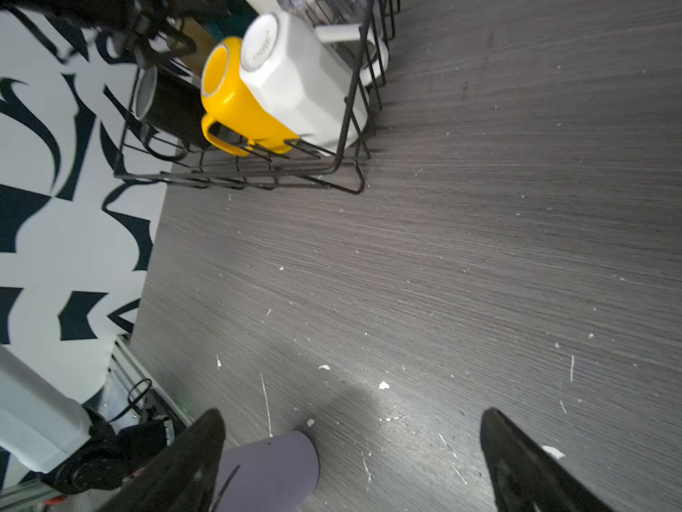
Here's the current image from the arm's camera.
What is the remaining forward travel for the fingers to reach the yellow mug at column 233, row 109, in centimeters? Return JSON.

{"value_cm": 25.4}

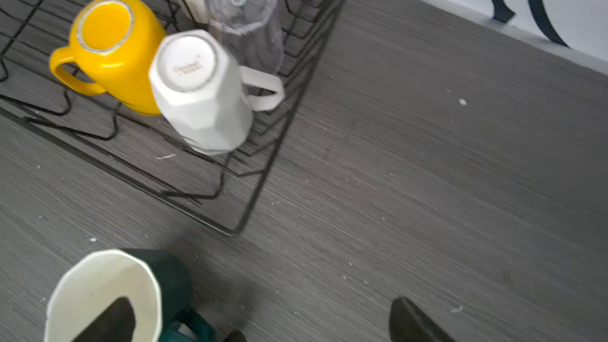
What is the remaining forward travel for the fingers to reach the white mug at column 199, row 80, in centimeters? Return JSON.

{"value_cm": 15.0}

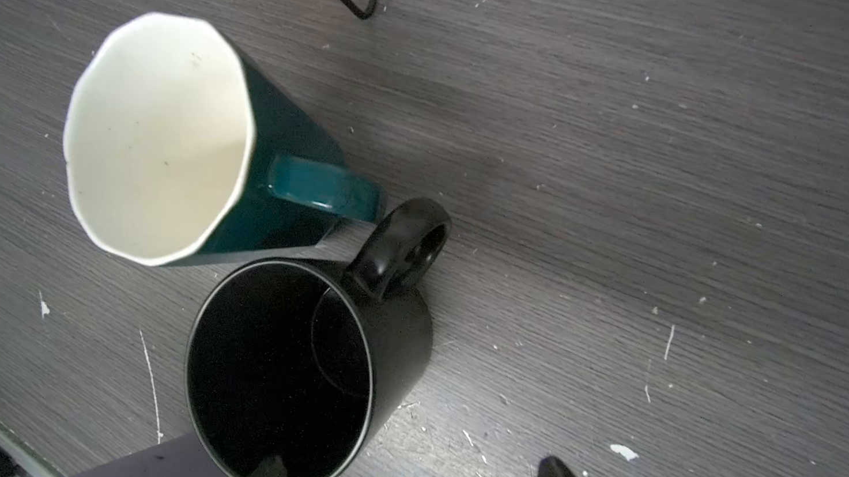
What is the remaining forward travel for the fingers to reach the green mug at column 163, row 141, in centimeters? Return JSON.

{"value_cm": 11.3}

